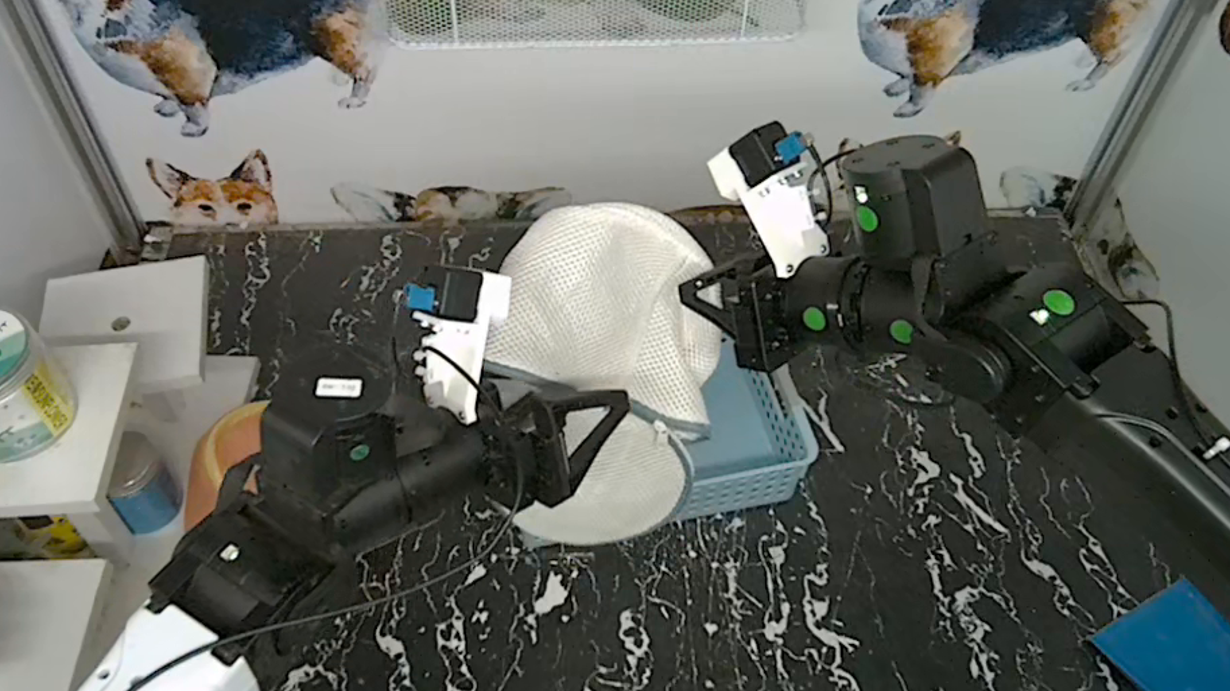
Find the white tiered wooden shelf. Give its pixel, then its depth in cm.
(61, 543), 92.7 cm
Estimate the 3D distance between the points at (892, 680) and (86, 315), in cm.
81.0
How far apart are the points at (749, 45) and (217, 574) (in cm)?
66.0
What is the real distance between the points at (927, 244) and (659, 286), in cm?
21.3
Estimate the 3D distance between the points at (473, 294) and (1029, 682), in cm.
63.1
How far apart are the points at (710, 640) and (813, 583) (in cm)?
11.2
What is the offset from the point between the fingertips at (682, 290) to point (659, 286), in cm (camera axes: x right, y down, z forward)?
-1.8, -0.3, -1.4
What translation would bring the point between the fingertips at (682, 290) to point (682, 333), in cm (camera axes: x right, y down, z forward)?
0.1, 3.1, 0.8
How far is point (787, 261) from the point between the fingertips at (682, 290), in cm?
11.1
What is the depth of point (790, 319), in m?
0.63
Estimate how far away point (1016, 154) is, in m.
1.23
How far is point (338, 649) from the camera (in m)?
0.90
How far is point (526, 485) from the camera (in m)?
0.59
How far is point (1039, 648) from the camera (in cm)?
89.6
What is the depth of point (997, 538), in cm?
96.5
